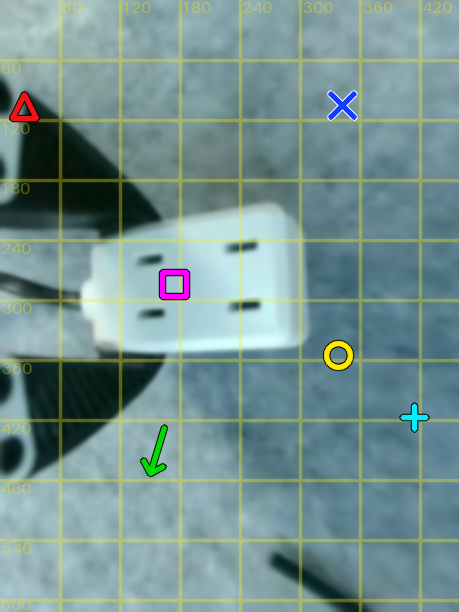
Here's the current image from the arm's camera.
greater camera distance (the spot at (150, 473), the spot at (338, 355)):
The spot at (150, 473)
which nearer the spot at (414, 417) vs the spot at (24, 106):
The spot at (24, 106)
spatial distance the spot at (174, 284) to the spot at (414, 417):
7 cm
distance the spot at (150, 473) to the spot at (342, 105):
12 cm
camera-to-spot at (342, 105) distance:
11 cm
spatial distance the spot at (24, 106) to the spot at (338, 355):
9 cm
